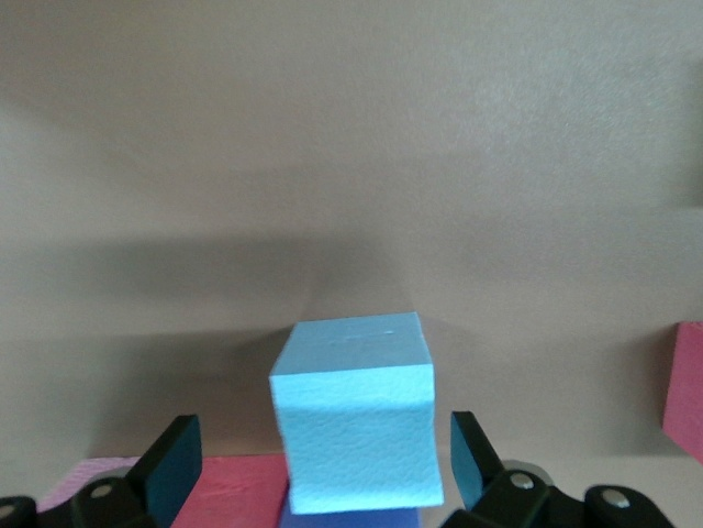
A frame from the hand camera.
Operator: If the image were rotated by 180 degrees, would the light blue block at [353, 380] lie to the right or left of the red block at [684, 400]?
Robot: Right.
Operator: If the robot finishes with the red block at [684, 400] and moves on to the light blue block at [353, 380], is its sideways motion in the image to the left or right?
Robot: Left.
